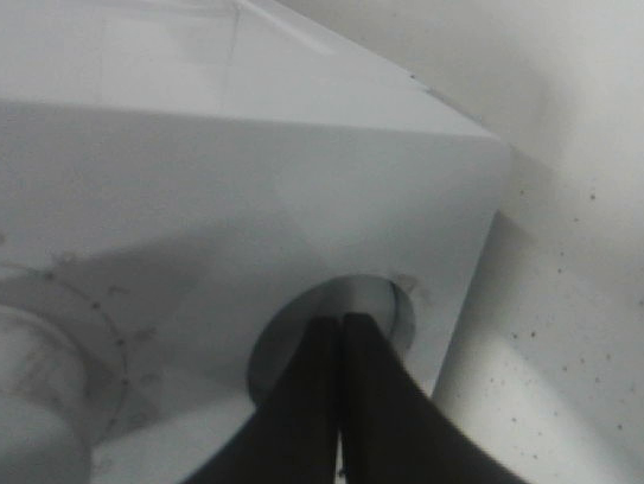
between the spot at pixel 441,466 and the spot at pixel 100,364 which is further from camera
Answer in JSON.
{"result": "spot at pixel 100,364"}
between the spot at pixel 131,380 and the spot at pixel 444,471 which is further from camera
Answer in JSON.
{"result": "spot at pixel 131,380"}
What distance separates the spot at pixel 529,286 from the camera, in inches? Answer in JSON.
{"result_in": 5.1}
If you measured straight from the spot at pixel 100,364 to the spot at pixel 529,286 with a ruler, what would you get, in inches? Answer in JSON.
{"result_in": 3.5}
